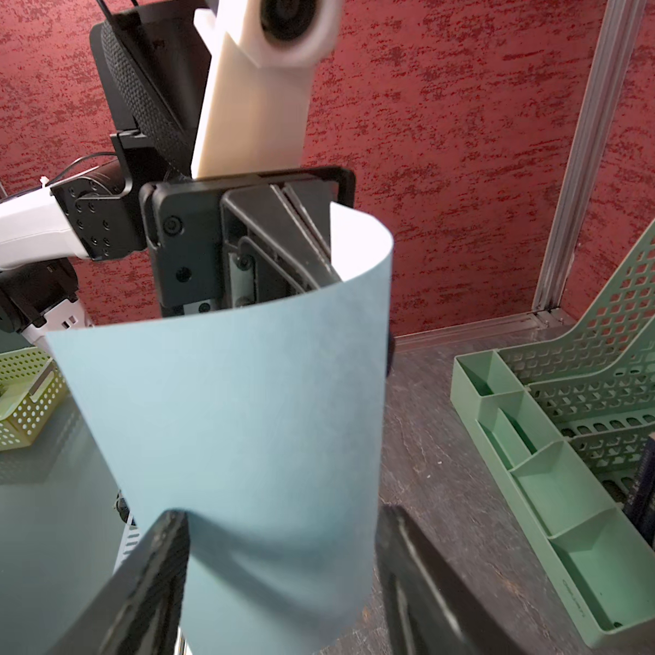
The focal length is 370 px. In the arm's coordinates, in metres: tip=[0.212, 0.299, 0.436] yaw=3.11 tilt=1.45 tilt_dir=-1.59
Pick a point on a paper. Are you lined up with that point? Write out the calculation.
Paper: pixel (231, 405)
Where the gripper would land if lowered straight down: (279, 530)
Gap right in the picture ≈ -0.005 m
Gap up in the picture ≈ 0.004 m
Picture right, in the arm's axes = (cos(yaw), sin(yaw)) = (cos(3.11), sin(3.11)) = (-1.000, 0.032)
Picture up, in the arm's axes = (-sin(yaw), cos(yaw)) = (-0.032, -1.000)
Move = gap right × picture right + gap up × picture up = -0.005 × (-1.000, 0.032) + 0.004 × (-0.032, -1.000) = (0.005, -0.004) m
Goal = tip + move = (0.212, 0.299) + (0.005, -0.004) = (0.217, 0.295) m
Distance to move = √(0.005² + (-0.004)²) = 0.006 m
Lined up (within 0.02 m)? 0.006 < 0.02, so yes
